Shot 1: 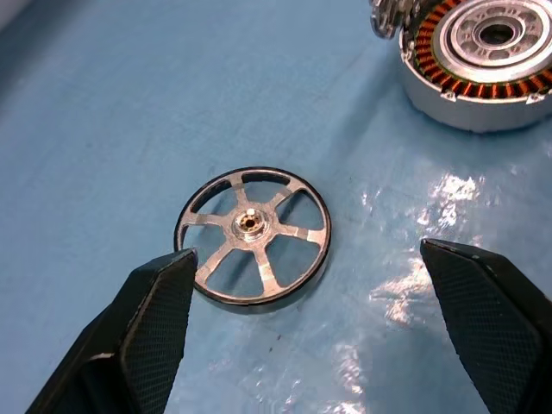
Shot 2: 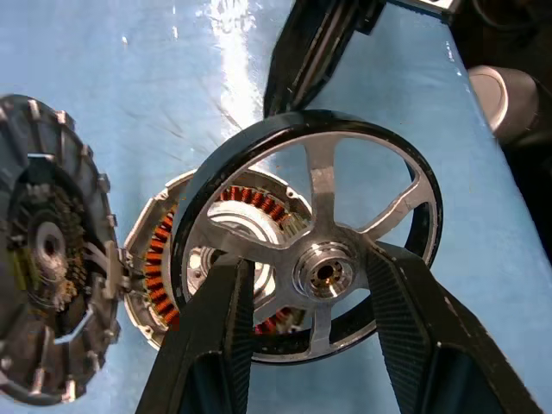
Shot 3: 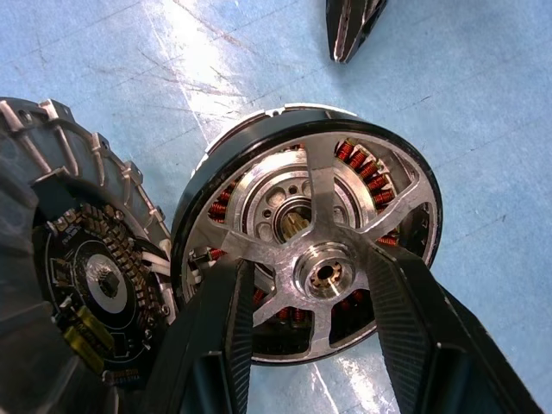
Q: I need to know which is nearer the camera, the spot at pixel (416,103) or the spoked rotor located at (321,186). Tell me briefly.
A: It's the spoked rotor located at (321,186).
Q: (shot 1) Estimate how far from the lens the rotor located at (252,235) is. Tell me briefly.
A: 18.1 cm or so.
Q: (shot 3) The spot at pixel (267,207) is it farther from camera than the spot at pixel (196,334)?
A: Yep.
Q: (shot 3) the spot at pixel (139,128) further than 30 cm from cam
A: Nope.
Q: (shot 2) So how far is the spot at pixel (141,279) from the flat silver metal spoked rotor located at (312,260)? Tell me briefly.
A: Looks like 9.9 cm.
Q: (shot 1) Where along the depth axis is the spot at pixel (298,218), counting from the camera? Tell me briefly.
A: Looks like 18.7 cm.
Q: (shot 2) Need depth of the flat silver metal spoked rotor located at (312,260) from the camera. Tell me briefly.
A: I'd say 9.8 cm.
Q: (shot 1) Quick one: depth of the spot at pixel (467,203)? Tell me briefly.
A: The camera is 16.9 cm from the spot at pixel (467,203).
